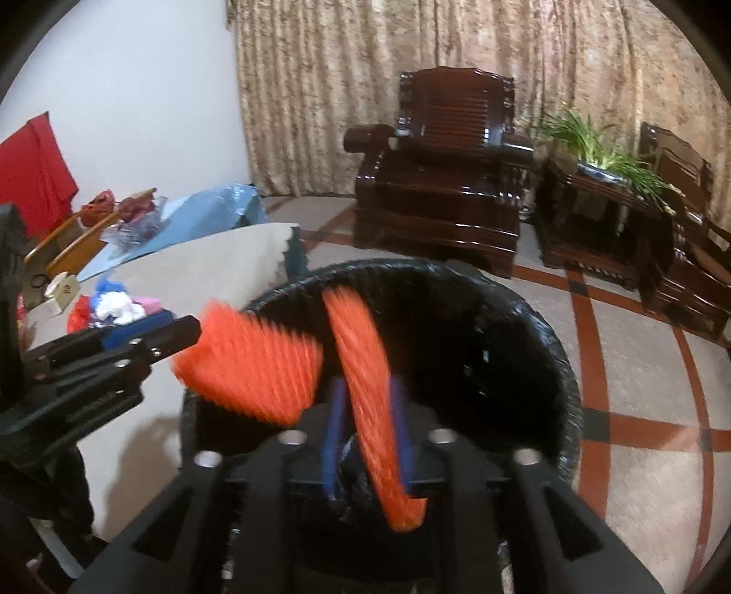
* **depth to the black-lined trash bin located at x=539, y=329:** 22.7 centimetres
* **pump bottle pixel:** Not in view
